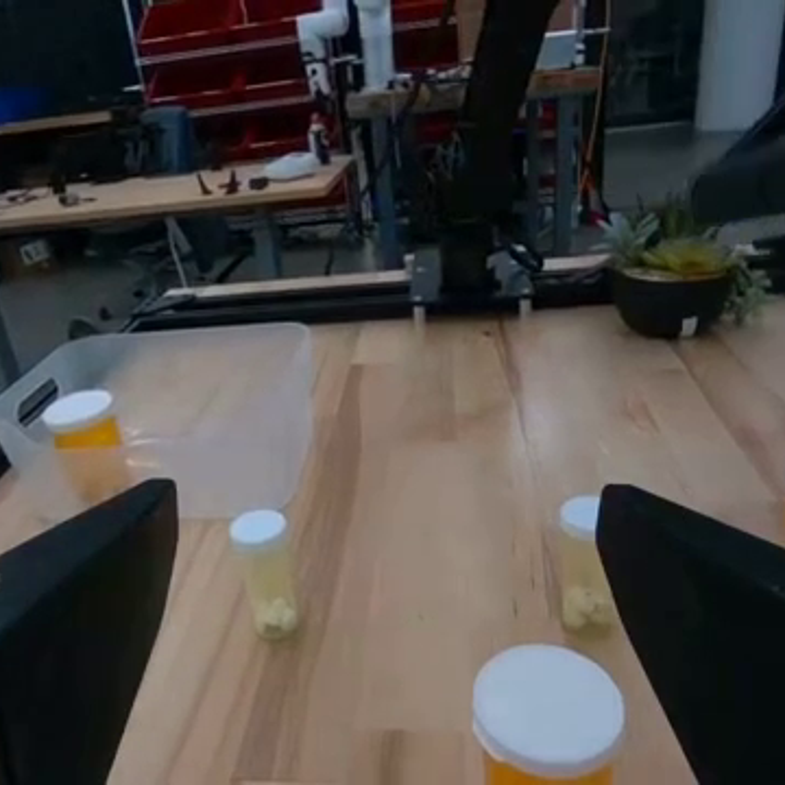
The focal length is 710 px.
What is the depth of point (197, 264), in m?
3.55
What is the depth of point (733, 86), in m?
4.31
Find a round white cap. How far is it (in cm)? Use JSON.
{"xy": [79, 411], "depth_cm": 44.9}
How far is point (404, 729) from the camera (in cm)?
29.3
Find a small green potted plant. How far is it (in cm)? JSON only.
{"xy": [685, 282], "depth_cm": 57.9}
